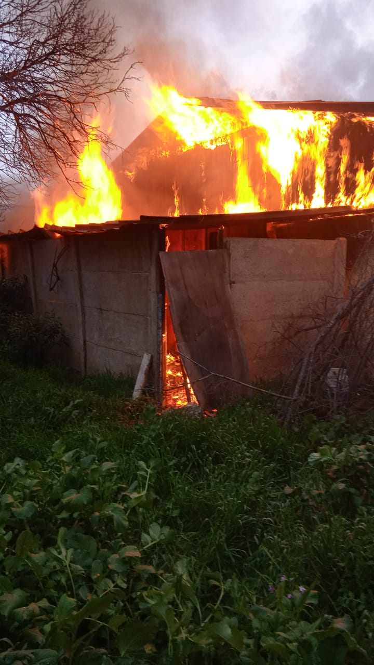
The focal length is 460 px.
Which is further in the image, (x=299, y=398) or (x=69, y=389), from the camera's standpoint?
(x=69, y=389)

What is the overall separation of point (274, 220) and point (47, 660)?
6.25 meters

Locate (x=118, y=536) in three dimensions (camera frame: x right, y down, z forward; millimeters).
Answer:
(-406, 1213, 2715)

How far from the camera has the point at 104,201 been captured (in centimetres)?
1238

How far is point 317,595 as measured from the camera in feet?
8.11

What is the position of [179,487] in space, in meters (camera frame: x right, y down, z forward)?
(-0.05, 1.18, 3.47)

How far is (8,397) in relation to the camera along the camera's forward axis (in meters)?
5.84

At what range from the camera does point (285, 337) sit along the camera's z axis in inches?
233

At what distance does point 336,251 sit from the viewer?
23.3ft

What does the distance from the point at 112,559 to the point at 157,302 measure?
14.0ft

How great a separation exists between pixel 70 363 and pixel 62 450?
573 centimetres

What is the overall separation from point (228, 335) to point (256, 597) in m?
3.86

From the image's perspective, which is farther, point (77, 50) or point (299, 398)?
point (77, 50)

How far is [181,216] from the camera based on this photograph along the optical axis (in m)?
5.49

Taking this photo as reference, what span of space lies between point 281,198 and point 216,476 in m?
10.5

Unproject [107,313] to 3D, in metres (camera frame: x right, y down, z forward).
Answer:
(-1.31, -0.31, 7.50)

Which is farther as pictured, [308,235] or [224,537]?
[308,235]

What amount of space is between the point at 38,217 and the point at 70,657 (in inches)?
539

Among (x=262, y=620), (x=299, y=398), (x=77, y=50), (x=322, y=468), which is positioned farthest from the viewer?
(x=77, y=50)

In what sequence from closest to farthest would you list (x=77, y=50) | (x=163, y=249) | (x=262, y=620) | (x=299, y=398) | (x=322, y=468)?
(x=262, y=620) < (x=322, y=468) < (x=299, y=398) < (x=163, y=249) < (x=77, y=50)

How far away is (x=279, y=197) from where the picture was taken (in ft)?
41.8

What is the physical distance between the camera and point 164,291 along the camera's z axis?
6.28m

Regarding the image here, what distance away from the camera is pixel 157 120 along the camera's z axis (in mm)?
14930
